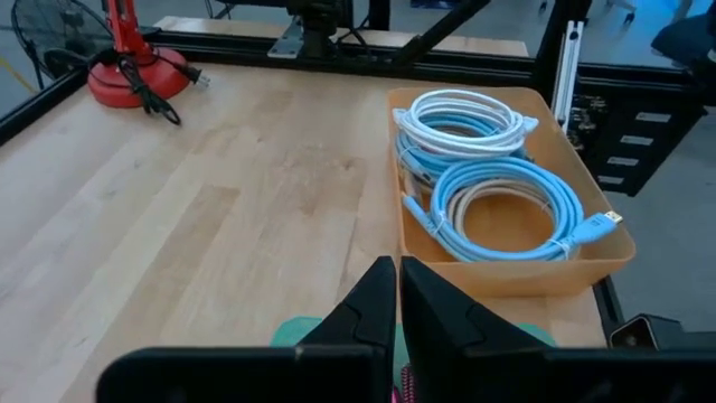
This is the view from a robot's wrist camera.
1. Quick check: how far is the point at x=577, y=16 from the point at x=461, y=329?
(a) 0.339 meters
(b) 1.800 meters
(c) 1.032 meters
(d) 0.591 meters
d
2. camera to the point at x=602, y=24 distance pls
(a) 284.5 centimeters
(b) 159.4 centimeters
a
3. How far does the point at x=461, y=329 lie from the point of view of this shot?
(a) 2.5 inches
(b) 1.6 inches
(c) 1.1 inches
a
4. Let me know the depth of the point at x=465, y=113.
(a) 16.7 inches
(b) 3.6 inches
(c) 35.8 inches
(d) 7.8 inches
a
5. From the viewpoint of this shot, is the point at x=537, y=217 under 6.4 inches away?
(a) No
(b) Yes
a
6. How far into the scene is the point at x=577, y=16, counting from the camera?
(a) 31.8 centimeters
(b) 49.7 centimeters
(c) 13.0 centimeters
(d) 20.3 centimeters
b
